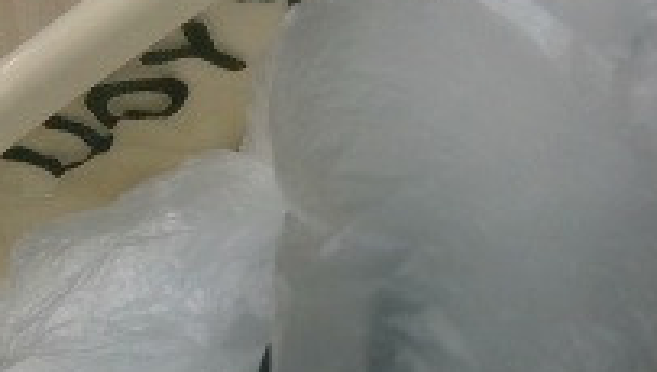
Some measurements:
Input: Would you say the point at (111, 37) sits under 50 mm away from the camera?
Output: No
Input: Estimate how far the point at (27, 72) lies from the point at (24, 221) in the physical scene.
Output: Close to 32 mm.
Input: Does the point at (24, 221) appear deeper in the image than the point at (69, 17)?
Output: Yes
Input: Could you tell me how far apart the point at (69, 17) and the point at (111, 37) really are?
Output: I'd say 7 mm.
Input: Compute the depth of the point at (243, 30) in camera coordinates.
Output: Somewhere near 112 mm.
Input: I'm wondering how far the point at (243, 30) is from the point at (66, 43).
Output: About 30 mm apart.
Input: What's the z-distance of the point at (27, 72) from the camera?
Output: Roughly 121 mm from the viewpoint.
Input: Could you estimate how far the point at (66, 43) is from the camera?
Output: It's roughly 120 mm from the lens.
